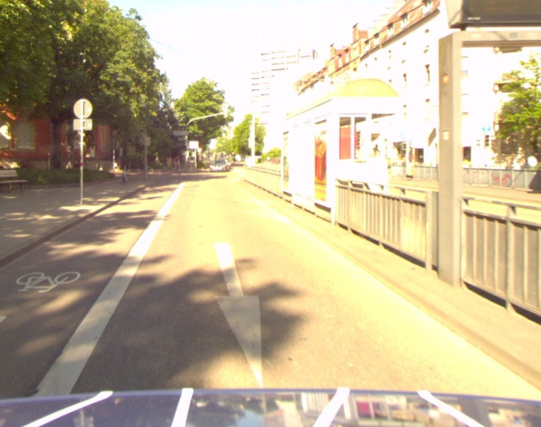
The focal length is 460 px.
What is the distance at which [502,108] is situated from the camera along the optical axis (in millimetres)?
43620

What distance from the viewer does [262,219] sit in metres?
12.1

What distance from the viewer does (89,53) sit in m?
23.3

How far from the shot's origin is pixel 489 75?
43.7 m

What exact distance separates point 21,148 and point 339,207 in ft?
117

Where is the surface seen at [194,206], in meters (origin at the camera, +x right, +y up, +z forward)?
(-2.62, 0.24, 14.98)

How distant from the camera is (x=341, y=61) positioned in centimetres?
7469

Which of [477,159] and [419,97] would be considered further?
[419,97]

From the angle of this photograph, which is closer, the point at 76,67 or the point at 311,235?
the point at 311,235

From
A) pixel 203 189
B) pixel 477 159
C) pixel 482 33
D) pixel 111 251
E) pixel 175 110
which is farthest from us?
pixel 175 110

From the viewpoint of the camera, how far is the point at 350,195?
8555 mm

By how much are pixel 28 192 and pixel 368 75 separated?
5093cm

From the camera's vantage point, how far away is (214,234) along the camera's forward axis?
32.1 feet

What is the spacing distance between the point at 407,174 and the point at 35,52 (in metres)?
21.7

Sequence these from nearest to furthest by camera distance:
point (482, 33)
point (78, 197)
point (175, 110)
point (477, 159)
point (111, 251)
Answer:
point (482, 33) < point (111, 251) < point (78, 197) < point (477, 159) < point (175, 110)

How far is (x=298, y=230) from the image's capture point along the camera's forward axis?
404 inches

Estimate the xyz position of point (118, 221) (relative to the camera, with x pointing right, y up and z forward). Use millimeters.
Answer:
(-4029, -217, 11525)

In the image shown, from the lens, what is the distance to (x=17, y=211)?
1168 centimetres

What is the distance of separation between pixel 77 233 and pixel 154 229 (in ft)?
5.60

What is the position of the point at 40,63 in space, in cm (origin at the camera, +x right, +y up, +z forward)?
(-1015, 652, 1814)

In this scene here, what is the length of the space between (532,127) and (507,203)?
97.9 ft

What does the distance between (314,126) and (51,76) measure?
545 inches

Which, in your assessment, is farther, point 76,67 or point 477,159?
point 477,159
